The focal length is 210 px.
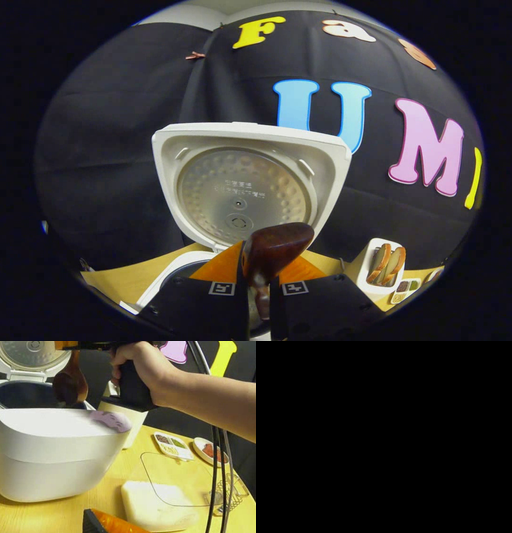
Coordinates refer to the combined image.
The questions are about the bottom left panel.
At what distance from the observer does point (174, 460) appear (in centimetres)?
50.1

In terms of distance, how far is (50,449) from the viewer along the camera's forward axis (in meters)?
0.24

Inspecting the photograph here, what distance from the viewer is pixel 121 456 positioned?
0.61 m

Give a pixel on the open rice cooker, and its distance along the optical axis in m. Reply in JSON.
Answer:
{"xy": [48, 443], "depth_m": 0.233}

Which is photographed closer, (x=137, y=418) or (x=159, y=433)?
(x=137, y=418)

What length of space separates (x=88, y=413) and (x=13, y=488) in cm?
17.7

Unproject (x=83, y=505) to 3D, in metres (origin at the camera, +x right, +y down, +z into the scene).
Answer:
(-0.079, 0.160, 0.392)

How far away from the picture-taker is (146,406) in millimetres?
273

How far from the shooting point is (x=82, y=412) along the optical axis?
0.973 ft

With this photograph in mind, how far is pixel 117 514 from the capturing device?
413mm

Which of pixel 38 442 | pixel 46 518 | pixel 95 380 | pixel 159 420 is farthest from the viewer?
pixel 159 420

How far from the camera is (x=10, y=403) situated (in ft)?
1.25

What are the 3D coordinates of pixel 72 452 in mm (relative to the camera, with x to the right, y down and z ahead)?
(-75, 25, 267)

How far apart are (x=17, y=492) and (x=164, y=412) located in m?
0.83

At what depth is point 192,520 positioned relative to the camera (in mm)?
411

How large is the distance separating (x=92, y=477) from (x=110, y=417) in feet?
0.41

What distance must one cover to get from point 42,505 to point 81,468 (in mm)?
128

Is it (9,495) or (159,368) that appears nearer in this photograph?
(159,368)
